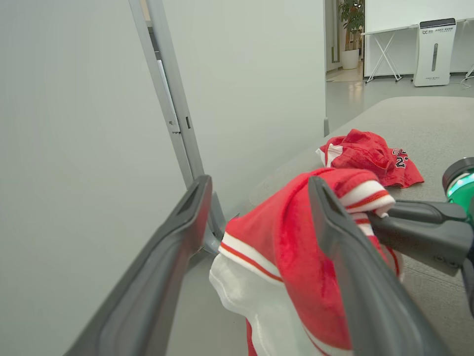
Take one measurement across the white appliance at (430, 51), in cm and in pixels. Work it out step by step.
True size ~ 34.6 cm
Opposite edges: (418, 50), (451, 53)
Size in the image = sqrt((451 - 418)**2 + (53 - 50)**2) = 33 px
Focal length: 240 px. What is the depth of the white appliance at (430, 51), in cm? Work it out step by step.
Distance from the camera = focal length * true size / size in the image = 240 * 34.6 / 33 = 251.6 cm
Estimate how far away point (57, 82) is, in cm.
46.4
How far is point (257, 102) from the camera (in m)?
0.947
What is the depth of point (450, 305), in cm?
30.9
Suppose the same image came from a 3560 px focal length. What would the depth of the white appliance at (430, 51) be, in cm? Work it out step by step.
Distance from the camera = focal length * true size / size in the image = 3560 * 34.6 / 33 = 3732.6 cm
